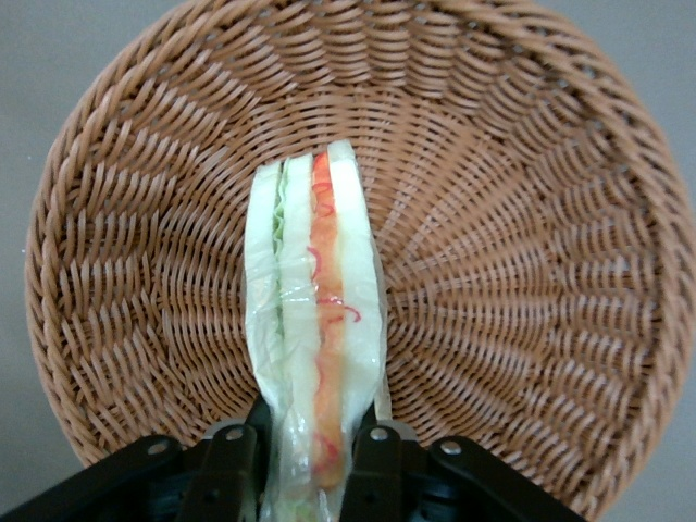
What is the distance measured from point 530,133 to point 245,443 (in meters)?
0.176

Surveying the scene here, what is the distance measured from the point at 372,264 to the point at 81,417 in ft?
0.526

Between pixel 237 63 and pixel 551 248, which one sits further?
pixel 551 248

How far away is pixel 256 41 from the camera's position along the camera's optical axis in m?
0.178

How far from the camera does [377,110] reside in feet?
0.683

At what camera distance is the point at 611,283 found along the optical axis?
19.6 cm

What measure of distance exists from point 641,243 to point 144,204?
0.232m

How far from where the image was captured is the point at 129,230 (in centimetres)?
21.1

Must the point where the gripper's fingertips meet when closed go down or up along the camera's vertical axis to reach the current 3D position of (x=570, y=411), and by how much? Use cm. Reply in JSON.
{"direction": "down", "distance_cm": 2.0}

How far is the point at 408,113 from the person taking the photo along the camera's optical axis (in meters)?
0.209

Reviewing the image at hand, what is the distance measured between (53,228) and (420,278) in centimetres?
17.2

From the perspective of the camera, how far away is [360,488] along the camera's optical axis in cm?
8.9

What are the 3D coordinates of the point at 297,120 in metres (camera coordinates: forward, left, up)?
(0.210, 0.027, 0.073)

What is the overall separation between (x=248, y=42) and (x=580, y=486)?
0.249 m

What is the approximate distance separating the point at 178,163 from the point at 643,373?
23.9cm

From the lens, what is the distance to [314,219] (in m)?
0.158

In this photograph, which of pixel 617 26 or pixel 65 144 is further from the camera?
pixel 617 26

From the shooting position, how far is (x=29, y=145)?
232mm

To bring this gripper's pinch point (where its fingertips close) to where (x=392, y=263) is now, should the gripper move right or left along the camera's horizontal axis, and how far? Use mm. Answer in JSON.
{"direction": "right", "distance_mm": 34}

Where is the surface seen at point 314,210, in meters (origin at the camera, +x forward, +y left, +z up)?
(0.159, 0.014, 0.021)

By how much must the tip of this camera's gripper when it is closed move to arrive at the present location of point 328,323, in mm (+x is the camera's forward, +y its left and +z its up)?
(-21, -5, 33)

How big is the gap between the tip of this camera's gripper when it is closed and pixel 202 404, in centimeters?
10.8

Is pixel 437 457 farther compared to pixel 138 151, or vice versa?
pixel 138 151

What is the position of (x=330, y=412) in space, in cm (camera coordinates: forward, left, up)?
(13.1, 0.7, -4.6)

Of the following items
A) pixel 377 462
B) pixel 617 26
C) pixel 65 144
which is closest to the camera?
pixel 377 462

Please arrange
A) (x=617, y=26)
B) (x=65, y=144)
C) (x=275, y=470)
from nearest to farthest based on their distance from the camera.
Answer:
(x=275, y=470) < (x=65, y=144) < (x=617, y=26)

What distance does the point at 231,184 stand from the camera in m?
0.217
